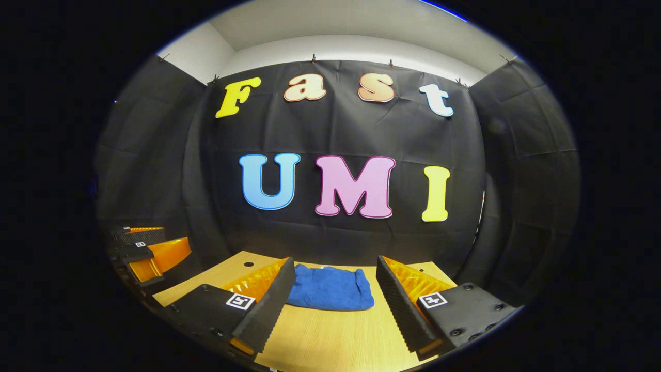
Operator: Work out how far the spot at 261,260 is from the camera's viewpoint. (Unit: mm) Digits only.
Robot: 797
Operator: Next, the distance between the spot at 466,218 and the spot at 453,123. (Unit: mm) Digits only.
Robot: 625
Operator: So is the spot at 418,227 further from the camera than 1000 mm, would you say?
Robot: nope
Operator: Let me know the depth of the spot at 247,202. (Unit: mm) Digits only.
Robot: 809
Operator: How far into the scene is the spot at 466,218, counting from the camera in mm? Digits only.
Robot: 707
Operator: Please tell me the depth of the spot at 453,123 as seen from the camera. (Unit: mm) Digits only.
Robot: 688
